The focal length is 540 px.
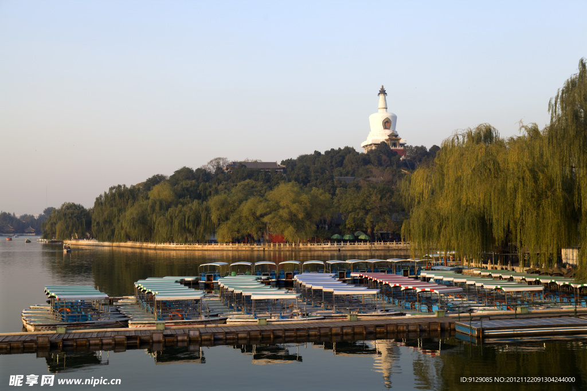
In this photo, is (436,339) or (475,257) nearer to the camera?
(436,339)

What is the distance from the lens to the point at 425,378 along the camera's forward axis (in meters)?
17.6

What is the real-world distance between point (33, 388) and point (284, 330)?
9363 mm

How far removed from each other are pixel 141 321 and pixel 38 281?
1006 inches

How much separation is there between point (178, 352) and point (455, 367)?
10024mm

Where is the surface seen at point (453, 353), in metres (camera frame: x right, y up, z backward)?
(5.93, -5.88, -20.16)

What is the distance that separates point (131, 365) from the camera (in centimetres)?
1886

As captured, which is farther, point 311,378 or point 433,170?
point 433,170

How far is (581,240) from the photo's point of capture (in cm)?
2520

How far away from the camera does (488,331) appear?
21.7 meters

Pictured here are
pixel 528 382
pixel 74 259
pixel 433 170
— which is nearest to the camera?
pixel 528 382

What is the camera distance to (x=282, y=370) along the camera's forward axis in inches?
730

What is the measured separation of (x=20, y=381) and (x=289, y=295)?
11.0 metres

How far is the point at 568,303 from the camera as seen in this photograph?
2683 centimetres

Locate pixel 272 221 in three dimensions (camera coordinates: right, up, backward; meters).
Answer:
(-3.09, -3.79, -78.00)

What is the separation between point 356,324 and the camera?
22.8 metres

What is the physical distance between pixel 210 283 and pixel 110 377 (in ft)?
61.7

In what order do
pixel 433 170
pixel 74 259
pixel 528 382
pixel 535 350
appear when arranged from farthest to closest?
1. pixel 74 259
2. pixel 433 170
3. pixel 535 350
4. pixel 528 382

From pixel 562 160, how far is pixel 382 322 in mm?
11479

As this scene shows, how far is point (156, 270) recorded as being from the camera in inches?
2013

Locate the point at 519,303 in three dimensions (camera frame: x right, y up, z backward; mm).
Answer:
(11145, -5353, -26797)

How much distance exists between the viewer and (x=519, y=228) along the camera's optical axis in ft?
94.3

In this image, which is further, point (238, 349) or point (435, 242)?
point (435, 242)
